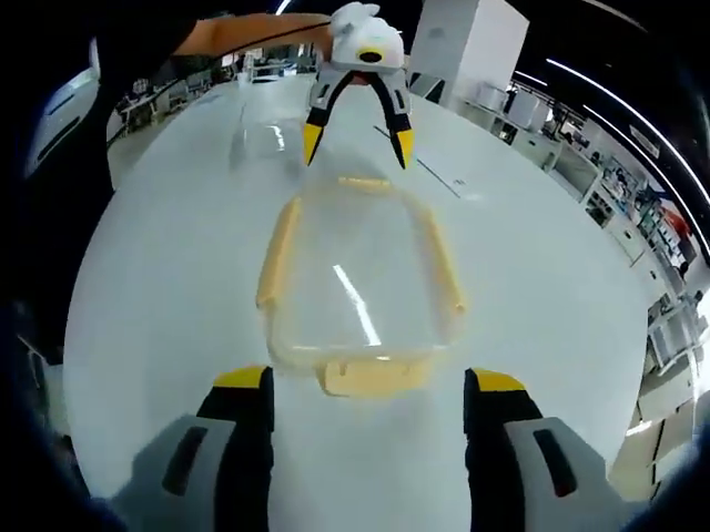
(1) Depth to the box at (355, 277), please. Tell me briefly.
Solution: The camera is 19.5 cm from the box at (355, 277).
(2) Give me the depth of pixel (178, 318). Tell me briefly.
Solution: Estimated at 14.0 cm.
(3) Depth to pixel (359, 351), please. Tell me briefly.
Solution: Pixel (359, 351) sits about 15.7 cm away.
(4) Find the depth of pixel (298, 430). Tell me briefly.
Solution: Pixel (298, 430) sits about 11.6 cm away.
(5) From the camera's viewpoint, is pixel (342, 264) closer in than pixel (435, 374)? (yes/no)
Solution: no
